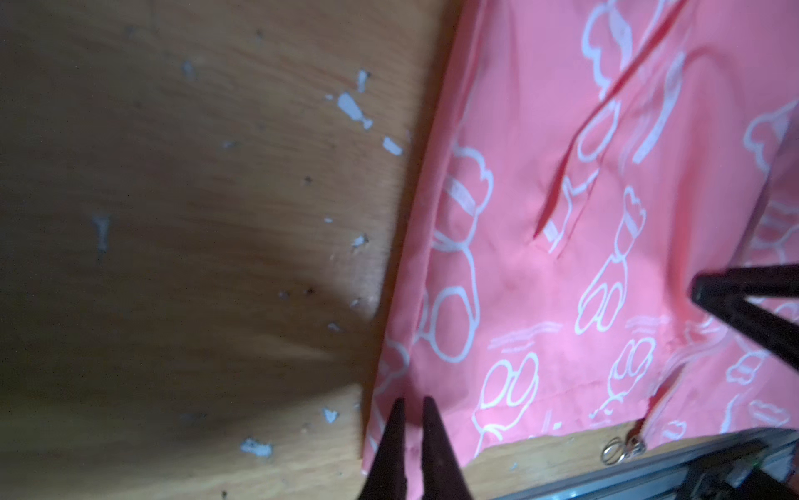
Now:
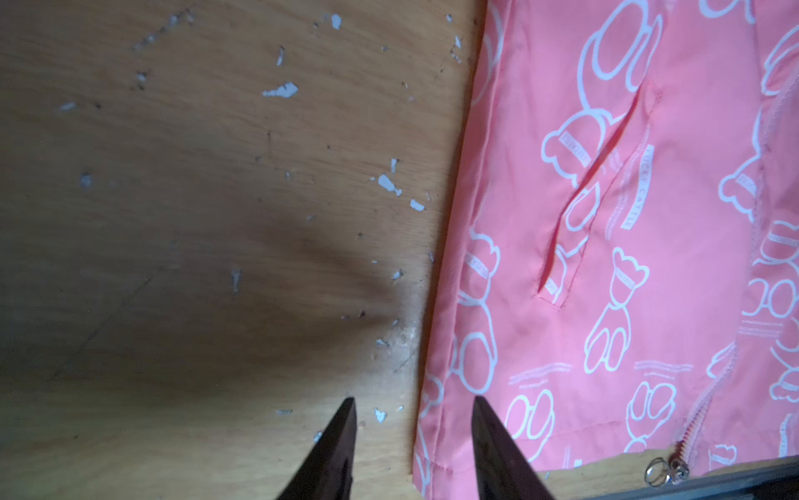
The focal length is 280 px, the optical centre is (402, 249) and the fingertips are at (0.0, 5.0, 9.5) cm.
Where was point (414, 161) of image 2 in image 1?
[392, 80]
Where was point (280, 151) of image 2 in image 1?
[172, 23]
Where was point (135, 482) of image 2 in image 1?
out of view
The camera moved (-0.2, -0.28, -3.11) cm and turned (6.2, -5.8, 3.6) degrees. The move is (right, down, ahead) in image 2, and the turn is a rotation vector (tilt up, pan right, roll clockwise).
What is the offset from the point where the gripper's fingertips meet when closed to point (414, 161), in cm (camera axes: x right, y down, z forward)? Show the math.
Same point in image 1: (392, 80)
Lens distortion: small
Without the rotation = (392, 80) rotated by (-6.2, 5.8, -3.6) degrees = (411, 119)
Disparity in y = 119 - 161 = -42 px
Pixels from centre = 119 - 249 = -130 px
Depth = (focal length · move down - pixels from centre · move ahead) / disparity = (280 · (-0.28) - (-130) · (-3.11)) / (-42) = (-78.4 - 404.3) / (-42) = -482.7 / (-42) = 11.5 cm
Right of the camera ≈ 0.5 cm
Down from the camera ≈ -3.4 cm
Offset = (right, down, depth) - fingertips = (0.5, -3.4, 11.5) - (0.0, 5.0, 9.5) = (0.5, -8.4, 2.0) cm
Would the fingertips close on that exact spot? no
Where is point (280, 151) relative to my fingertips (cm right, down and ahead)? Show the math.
Same point in image 1: (172, 23)
Lens distortion: small
Without the rotation = (172, 23) rotated by (-6.2, 5.8, -3.6) degrees = (219, 94)
Disparity in x = 219 - 280 = -61 px
Pixels from centre = 219 - 402 = -183 px
Depth = (focal length · move right - pixels from centre · move ahead) / disparity = (280 · (-0.2) - (-183) · (-3.11)) / (-61) = (-56 - 569.13) / (-61) = -625.13 / (-61) = 10.2 cm
Right of the camera ≈ -4.5 cm
Down from the camera ≈ -3.3 cm
Offset = (right, down, depth) - fingertips = (-4.5, -3.3, 10.2) - (0.0, 5.0, 9.5) = (-4.5, -8.3, 0.7) cm
Would the fingertips close on that exact spot? no
